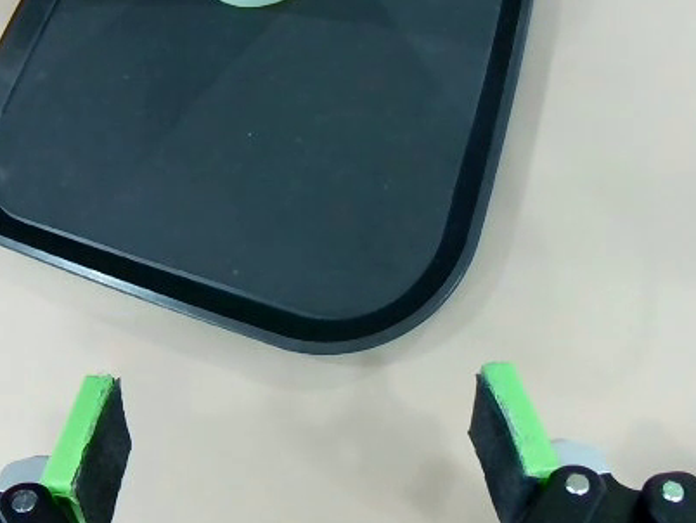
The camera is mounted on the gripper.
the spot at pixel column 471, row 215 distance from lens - 23.4 centimetres.
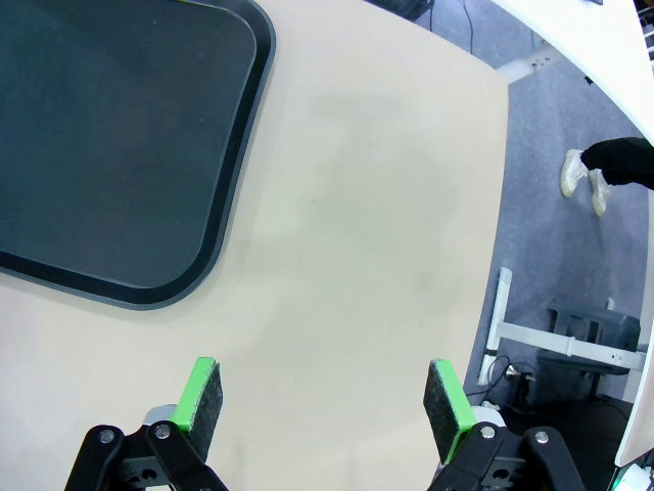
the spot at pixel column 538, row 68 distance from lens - 58.7 centimetres.
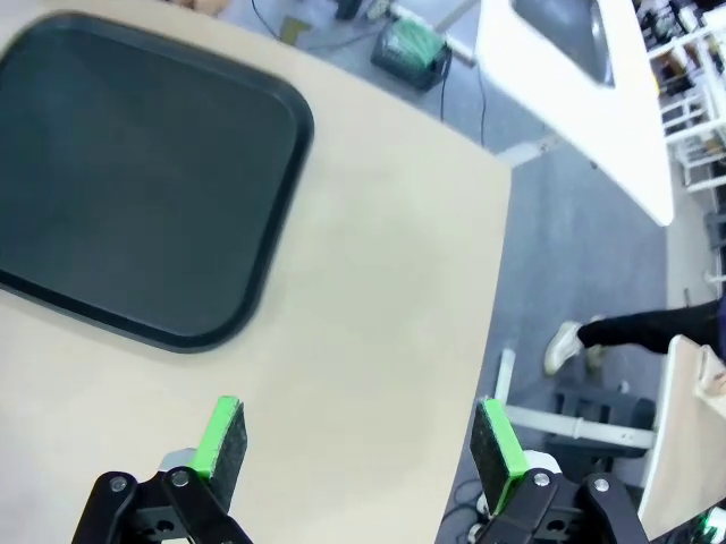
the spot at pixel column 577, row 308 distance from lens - 170.4 centimetres.
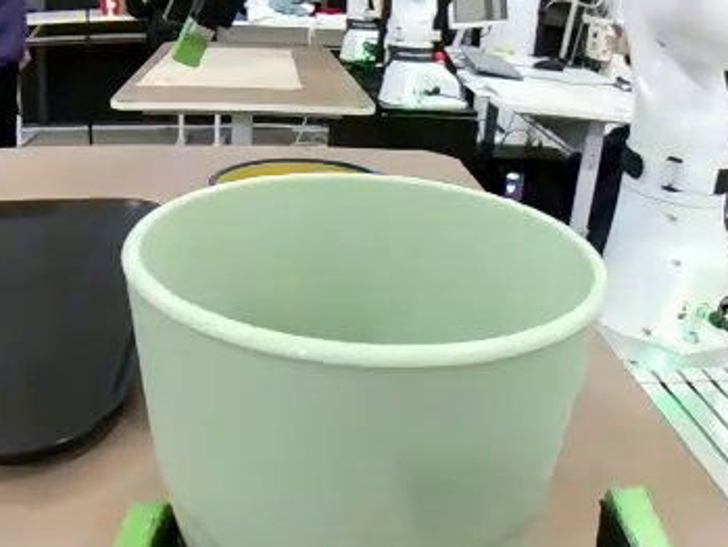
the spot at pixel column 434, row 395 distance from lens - 9.7 centimetres.
